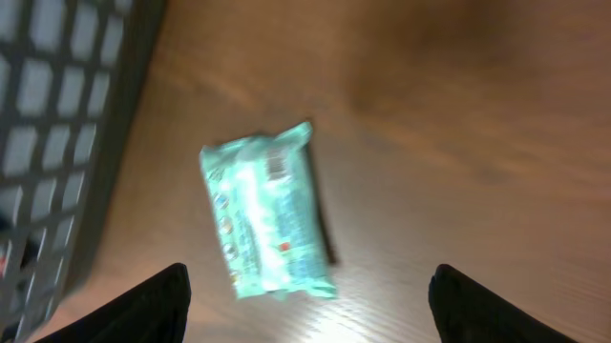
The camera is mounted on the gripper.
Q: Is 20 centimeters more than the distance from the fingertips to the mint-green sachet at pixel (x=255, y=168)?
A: Yep.
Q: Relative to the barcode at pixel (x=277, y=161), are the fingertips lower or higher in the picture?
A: Lower.
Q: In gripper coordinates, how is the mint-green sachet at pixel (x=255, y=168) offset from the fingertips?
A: Left 3.9 centimeters / down 2.8 centimeters / forward 14.1 centimeters.
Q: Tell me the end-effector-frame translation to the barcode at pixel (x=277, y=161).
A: Left 2.2 centimeters / down 2.2 centimeters / forward 14.1 centimeters.
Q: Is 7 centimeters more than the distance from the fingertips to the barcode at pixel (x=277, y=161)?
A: Nope.
